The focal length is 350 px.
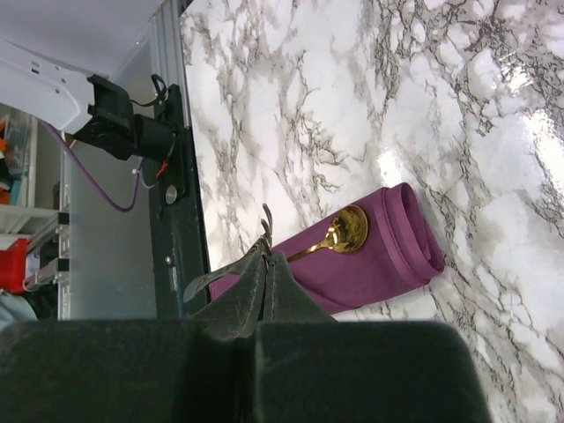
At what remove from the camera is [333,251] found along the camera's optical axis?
327 mm

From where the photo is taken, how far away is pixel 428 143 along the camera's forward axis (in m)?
0.290

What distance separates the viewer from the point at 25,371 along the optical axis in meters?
0.031

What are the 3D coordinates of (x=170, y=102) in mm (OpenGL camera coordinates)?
(-189, 183, -570)

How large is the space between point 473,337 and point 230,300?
0.233 meters

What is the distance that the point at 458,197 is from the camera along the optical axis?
0.887 feet

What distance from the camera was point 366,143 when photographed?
330 mm

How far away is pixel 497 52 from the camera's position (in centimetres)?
26.3

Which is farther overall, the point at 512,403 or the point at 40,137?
the point at 40,137

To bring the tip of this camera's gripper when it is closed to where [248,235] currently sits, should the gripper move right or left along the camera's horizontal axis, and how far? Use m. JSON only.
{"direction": "left", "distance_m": 0.037}

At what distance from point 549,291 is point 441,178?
10.8 cm

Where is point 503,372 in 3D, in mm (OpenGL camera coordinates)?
(153, -111, -239)

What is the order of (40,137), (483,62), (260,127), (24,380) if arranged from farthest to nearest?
(40,137) > (260,127) > (483,62) > (24,380)

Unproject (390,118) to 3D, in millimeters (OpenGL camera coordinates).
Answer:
(97, 87, -316)

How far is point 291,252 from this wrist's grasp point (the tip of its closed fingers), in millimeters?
213

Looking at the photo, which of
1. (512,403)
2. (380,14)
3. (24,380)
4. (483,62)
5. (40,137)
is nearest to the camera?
(24,380)

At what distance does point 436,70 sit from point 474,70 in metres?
0.030

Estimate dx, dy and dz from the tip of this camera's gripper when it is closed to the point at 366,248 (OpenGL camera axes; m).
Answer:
(0.076, -0.010, -0.148)

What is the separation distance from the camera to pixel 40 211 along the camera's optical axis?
6.157 ft

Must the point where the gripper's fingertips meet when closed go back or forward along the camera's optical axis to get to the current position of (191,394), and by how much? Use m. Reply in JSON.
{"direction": "back", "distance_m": 0.108}

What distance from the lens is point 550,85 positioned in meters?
0.239

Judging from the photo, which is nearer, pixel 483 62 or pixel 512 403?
pixel 512 403

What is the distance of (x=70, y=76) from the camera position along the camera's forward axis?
41.6 centimetres

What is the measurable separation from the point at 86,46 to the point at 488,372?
0.853m

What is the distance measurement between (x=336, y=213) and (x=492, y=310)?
0.485 feet

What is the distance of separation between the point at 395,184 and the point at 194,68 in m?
0.400

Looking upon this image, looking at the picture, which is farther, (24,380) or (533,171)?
(533,171)
